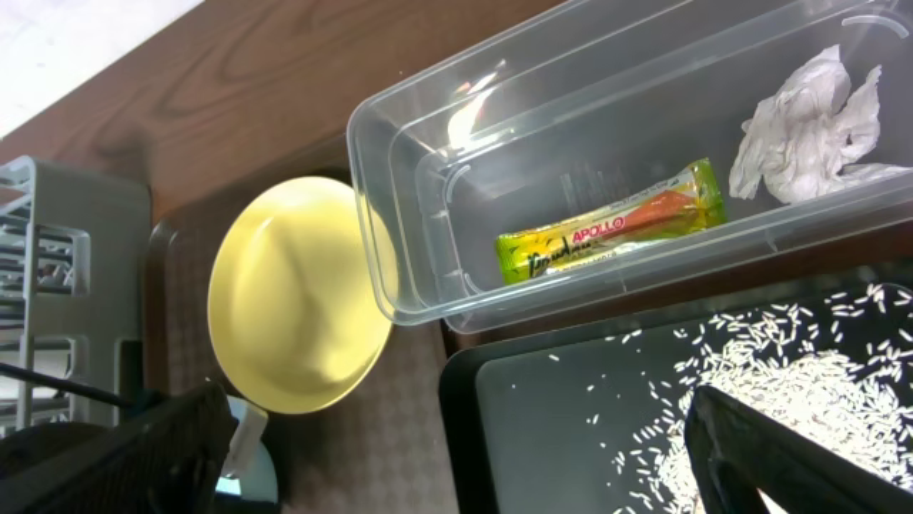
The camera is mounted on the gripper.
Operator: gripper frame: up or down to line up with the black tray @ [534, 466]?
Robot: Down.
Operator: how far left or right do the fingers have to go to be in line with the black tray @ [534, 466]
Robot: 5.1 cm to the right.
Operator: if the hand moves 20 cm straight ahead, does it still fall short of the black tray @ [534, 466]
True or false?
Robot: false
